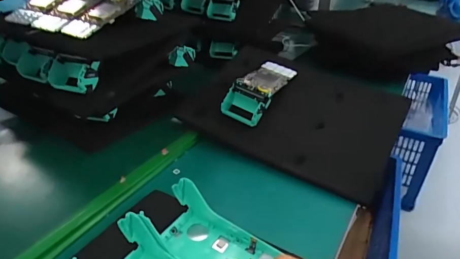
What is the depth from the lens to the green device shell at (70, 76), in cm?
51.9
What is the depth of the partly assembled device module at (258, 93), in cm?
61.1
